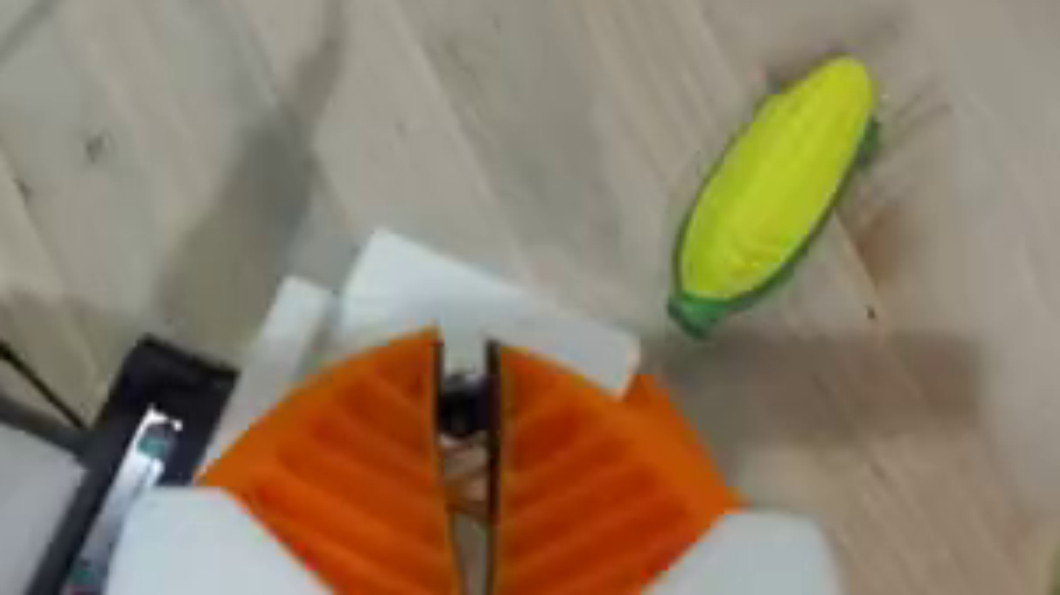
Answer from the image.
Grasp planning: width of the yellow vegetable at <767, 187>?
3.7 cm
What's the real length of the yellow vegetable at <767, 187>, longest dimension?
9.5 cm
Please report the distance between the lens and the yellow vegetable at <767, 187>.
36.7 cm
